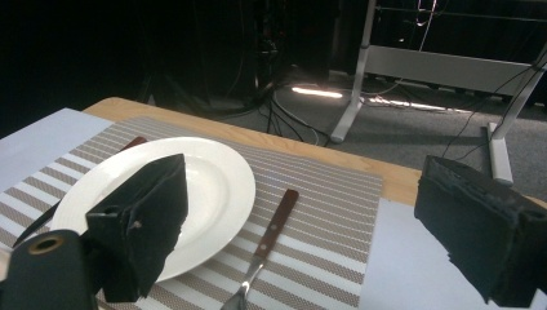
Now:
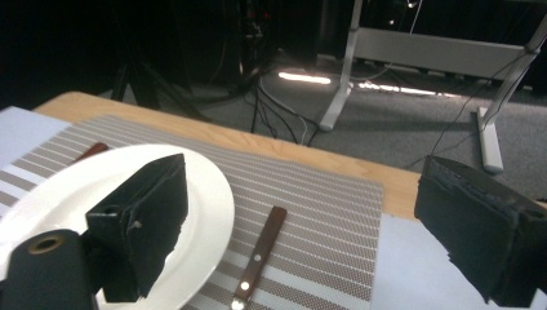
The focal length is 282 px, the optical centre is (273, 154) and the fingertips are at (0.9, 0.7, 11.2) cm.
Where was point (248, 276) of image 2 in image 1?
[266, 241]
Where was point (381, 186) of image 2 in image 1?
[381, 178]
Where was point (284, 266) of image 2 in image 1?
[295, 235]
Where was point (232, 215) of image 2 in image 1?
[253, 191]
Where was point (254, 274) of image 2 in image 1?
[271, 240]
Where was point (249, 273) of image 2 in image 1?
[266, 239]
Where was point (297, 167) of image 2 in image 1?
[308, 161]
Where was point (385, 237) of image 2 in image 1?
[381, 216]
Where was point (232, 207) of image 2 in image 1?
[254, 188]
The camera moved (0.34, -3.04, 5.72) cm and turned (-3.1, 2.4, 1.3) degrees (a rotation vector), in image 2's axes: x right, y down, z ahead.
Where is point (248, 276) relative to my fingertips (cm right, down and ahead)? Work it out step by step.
Same point in image 1: (266, 241)
Lens distortion: small
Without the rotation = (266, 241) rotated by (3.1, -2.4, -1.3) degrees = (256, 225)
Disparity in y = 225 - 276 = -51 px
Pixels from centre = 225 - 154 = 71 px
Depth = (focal length * move down - pixels from centre * move ahead) / disparity = (282 * (-3.04) - 71 * 5.72) / (-51) = (-857.28 - 406.12) / (-51) = -1263.4 / (-51) = 24.8 cm
Right of the camera = (x - centre x) * depth / focal length = (248 - 273) * 24.8 / 282 = -2.2 cm
Down from the camera = (y - centre y) * depth / focal length = (276 - 154) * 24.8 / 282 = 10.7 cm
Offset = (right, down, depth) - fingertips = (-2.2, 10.7, 24.8) - (0.9, 0.7, 11.2) = (-3.1, 10.0, 13.6) cm
Between the fingers? no
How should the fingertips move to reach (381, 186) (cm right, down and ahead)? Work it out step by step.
Same point in image 1: (381, 178)
Lens distortion: small
Without the rotation = (381, 178) rotated by (3.1, -2.4, -1.3) degrees = (368, 160)
Disparity in y = 160 - 186 = -26 px
Pixels from centre = 160 - 154 = 6 px
Depth = (focal length * move down - pixels from centre * move ahead) / disparity = (282 * (-3.04) - 6 * 5.72) / (-26) = (-857.28 - 34.32) / (-26) = -891.6 / (-26) = 34.3 cm
Right of the camera = (x - centre x) * depth / focal length = (381 - 273) * 34.3 / 282 = 13.1 cm
Down from the camera = (y - centre y) * depth / focal length = (186 - 154) * 34.3 / 282 = 3.9 cm
Offset = (right, down, depth) - fingertips = (13.1, 3.9, 34.3) - (0.9, 0.7, 11.2) = (12.2, 3.2, 23.1) cm
Between the fingers? no
